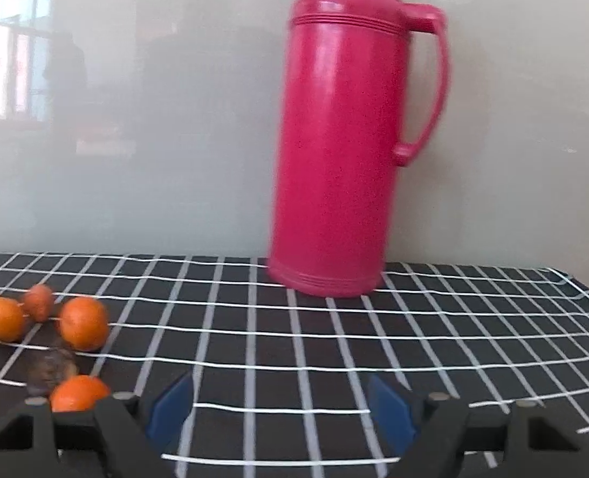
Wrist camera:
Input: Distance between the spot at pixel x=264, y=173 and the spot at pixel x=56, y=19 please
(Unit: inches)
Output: 13.7 inches
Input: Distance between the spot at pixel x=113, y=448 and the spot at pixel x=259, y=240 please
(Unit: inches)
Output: 17.8 inches
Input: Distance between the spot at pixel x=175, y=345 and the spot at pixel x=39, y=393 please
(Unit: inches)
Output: 4.8 inches
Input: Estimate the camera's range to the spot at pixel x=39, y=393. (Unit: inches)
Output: 8.1 inches
